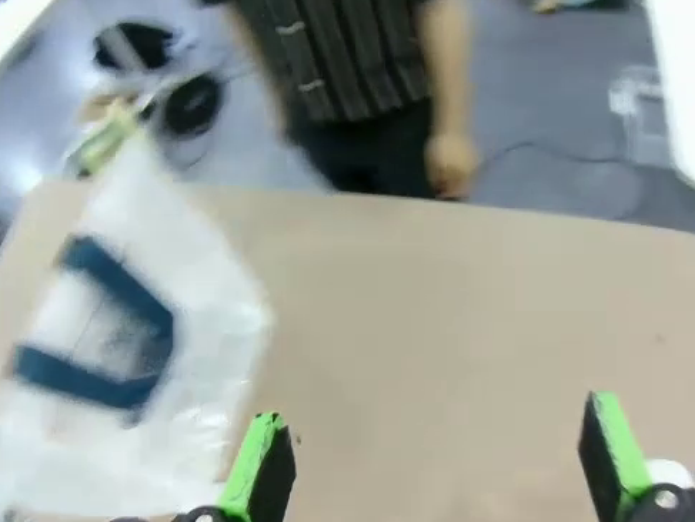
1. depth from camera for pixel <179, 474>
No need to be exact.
56 centimetres
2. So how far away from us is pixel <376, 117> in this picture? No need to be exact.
87 centimetres
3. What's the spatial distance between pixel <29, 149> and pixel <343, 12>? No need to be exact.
265 centimetres
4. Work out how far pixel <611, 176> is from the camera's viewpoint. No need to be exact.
164 centimetres
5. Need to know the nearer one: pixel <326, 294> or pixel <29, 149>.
Pixel <326, 294>
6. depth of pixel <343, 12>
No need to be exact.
72 centimetres
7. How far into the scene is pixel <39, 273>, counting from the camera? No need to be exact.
77 centimetres
